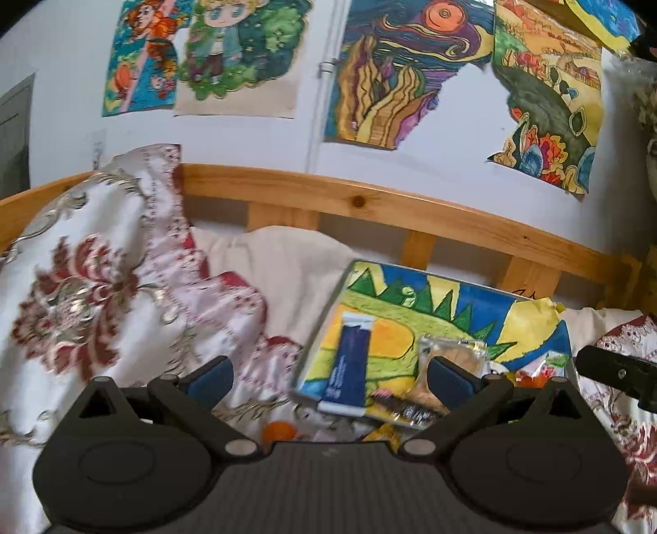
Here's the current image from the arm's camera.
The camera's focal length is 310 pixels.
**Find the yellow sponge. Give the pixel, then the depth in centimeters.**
no yellow sponge in this image

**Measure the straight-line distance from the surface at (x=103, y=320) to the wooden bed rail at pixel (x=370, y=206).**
39.0 cm

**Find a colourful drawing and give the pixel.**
(x=448, y=304)

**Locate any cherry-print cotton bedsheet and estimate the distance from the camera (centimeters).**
can't see any cherry-print cotton bedsheet

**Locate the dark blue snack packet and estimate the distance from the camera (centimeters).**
(x=349, y=362), 33.6 cm

